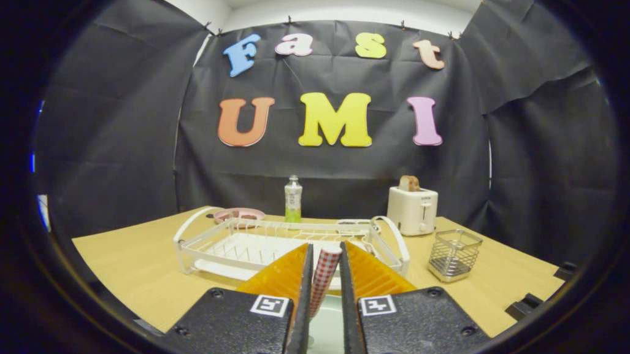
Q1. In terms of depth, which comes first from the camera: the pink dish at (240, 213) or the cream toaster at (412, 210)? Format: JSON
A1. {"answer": "cream toaster"}

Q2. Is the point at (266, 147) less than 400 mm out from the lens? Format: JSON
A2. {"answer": false}

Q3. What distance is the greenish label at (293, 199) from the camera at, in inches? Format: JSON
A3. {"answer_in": 25.6}

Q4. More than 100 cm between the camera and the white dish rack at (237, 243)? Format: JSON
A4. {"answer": false}

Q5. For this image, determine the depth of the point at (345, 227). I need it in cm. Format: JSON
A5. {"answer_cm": 49.3}

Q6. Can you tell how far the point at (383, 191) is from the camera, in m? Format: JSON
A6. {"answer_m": 0.848}

